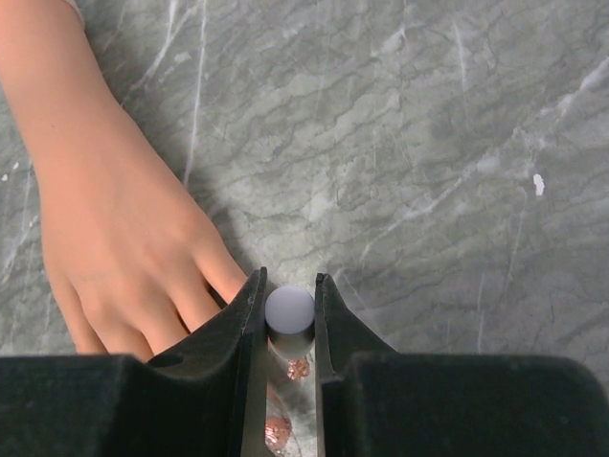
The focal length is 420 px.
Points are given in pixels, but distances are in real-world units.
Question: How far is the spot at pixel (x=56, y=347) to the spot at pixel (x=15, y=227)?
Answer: 7.4 cm.

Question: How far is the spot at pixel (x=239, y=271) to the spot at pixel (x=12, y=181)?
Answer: 16.1 cm.

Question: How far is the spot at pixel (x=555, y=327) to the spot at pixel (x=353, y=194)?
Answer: 9.2 cm.

